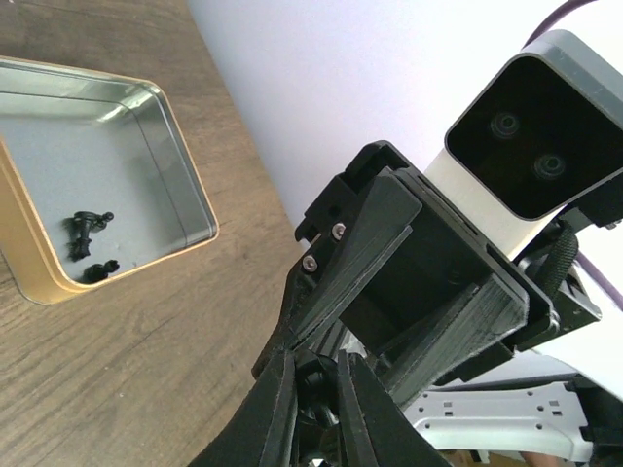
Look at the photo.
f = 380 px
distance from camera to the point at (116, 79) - 14.5 in.
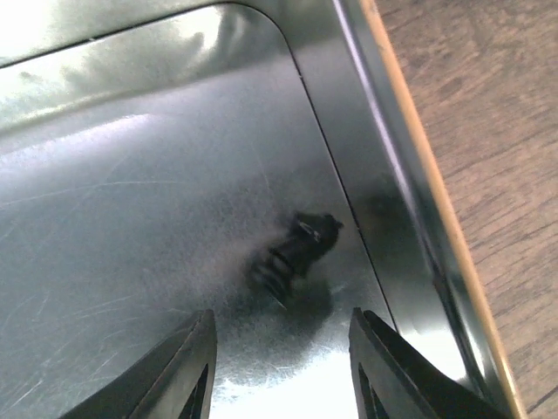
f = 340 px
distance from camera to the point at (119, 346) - 4.1 in.
